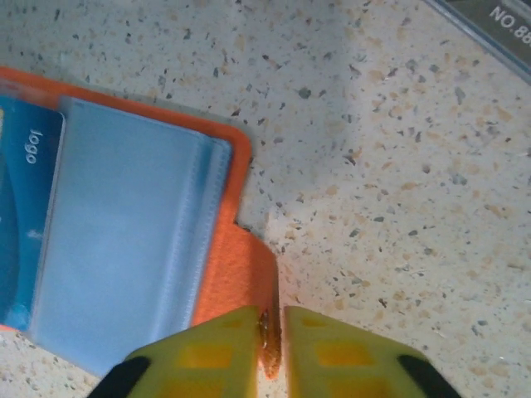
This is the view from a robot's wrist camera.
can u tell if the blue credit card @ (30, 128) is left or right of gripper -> left
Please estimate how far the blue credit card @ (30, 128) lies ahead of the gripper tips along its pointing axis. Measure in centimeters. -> about 4.4 centimeters
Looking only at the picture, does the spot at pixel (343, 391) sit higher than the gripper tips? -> no
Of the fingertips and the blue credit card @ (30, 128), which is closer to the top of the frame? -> the blue credit card @ (30, 128)
